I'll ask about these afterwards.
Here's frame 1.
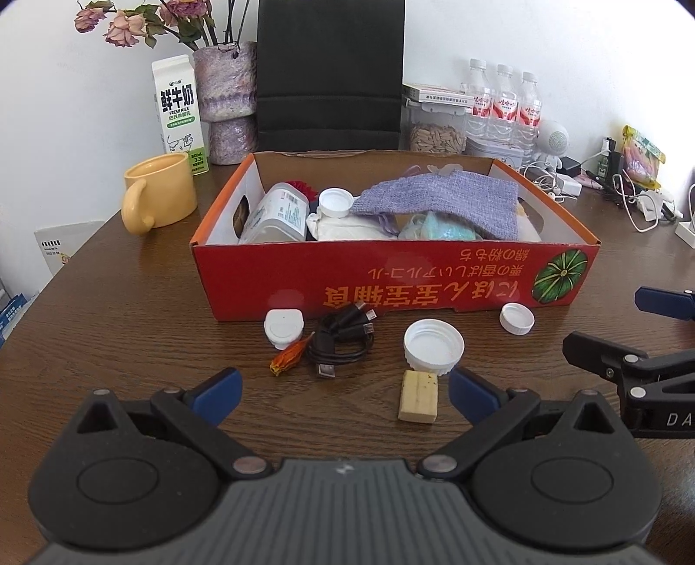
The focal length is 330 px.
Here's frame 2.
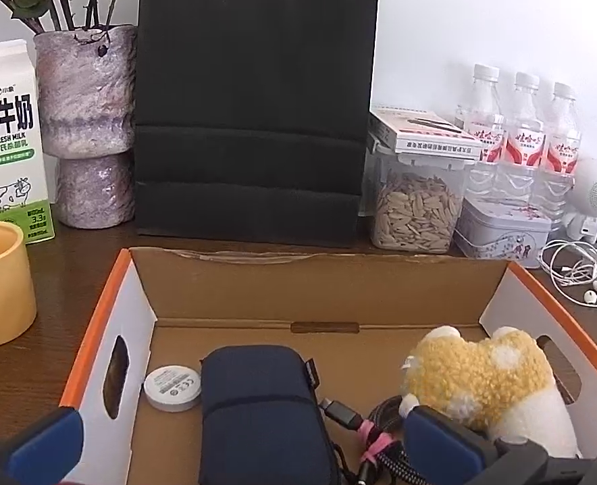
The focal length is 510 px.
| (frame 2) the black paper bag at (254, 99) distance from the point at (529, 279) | 0.32 metres. |
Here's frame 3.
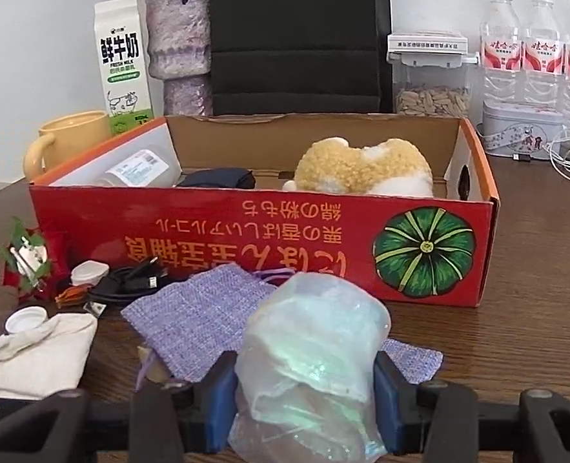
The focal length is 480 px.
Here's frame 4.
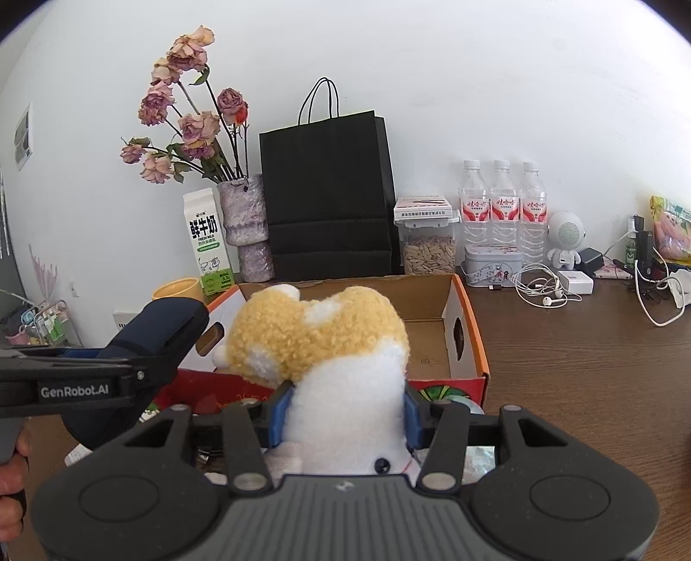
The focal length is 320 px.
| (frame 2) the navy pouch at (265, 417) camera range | 0.27 metres. |
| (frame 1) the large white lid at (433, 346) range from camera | 0.21 metres. |
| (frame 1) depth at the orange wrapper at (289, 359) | 0.20 metres. |
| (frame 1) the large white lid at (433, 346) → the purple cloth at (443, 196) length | 0.12 metres. |
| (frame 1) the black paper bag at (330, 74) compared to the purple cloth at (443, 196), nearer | The purple cloth. |
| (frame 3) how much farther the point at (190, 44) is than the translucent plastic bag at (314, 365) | 0.56 metres. |
